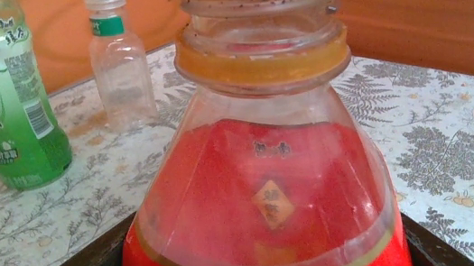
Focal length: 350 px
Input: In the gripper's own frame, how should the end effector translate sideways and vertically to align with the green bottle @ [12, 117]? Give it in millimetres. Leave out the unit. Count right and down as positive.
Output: [-218, 70]
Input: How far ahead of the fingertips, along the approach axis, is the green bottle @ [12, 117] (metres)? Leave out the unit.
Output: 0.192
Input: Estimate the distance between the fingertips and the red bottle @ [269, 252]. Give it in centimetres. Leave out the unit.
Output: 3.4
